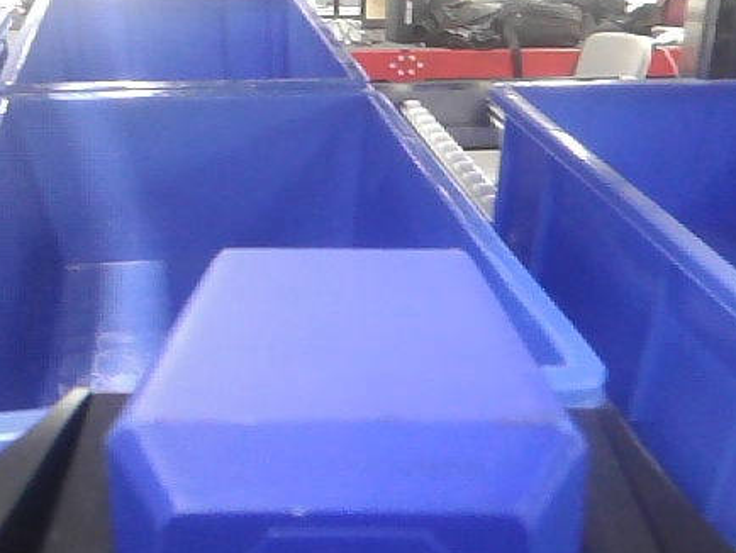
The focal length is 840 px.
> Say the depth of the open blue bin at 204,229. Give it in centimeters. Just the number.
80.1
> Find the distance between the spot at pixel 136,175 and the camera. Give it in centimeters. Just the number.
75.9
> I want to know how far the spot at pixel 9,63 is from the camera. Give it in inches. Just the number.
30.8
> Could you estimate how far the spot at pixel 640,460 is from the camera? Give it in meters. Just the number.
0.102
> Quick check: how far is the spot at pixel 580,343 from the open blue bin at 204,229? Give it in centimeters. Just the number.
46.1
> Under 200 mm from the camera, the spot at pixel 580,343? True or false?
False.
